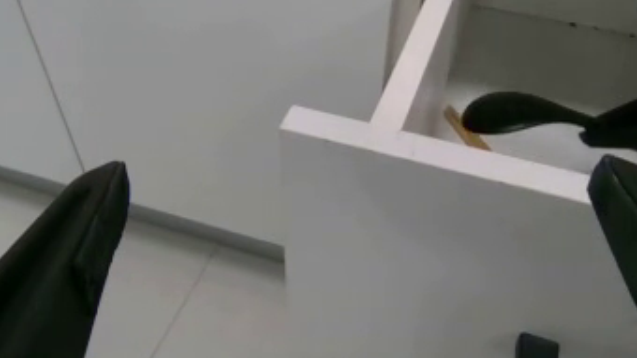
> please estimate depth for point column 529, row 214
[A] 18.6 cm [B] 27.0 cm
B
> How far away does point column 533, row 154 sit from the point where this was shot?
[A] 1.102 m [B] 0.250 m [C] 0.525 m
C
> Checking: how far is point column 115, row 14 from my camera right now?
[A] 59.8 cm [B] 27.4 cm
A
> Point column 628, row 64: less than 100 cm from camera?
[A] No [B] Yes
B
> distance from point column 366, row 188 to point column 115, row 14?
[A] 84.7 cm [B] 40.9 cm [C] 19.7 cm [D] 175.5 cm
B
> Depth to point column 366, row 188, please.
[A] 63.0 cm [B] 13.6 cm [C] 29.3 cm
C
